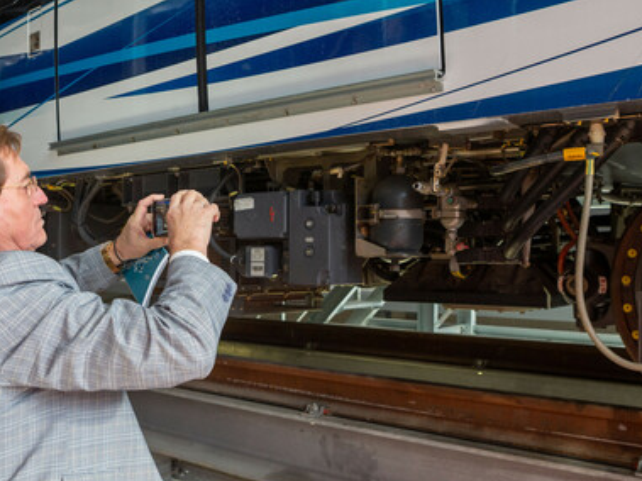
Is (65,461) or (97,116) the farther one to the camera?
(97,116)

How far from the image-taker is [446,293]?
3014 mm

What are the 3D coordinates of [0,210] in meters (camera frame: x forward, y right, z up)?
(1.51, -0.71, 0.07)

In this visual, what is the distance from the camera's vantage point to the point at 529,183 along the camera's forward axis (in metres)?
2.38

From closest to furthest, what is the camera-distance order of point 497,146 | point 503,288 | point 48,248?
1. point 497,146
2. point 503,288
3. point 48,248

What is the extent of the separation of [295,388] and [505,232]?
1.33 m

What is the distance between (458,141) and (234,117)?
83 cm

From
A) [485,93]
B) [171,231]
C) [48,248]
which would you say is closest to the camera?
[171,231]

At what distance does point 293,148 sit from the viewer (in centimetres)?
244

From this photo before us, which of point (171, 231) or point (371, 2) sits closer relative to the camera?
point (171, 231)

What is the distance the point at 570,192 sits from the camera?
2130 mm

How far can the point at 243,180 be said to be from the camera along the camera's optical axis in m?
2.97

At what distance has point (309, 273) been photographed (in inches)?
104

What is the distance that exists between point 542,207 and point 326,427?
47.3 inches

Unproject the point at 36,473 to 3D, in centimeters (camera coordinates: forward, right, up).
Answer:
(137, -57, -46)

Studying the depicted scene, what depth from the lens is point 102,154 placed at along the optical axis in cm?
309

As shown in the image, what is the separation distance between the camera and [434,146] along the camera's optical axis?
2.42 m

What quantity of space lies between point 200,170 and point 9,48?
4.71ft

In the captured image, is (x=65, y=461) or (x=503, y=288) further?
(x=503, y=288)

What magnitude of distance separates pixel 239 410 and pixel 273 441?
225 mm

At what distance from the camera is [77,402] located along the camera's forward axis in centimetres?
145

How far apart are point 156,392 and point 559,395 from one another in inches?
73.9

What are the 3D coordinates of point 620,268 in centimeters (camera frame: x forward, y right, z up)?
(224, 94, -9)
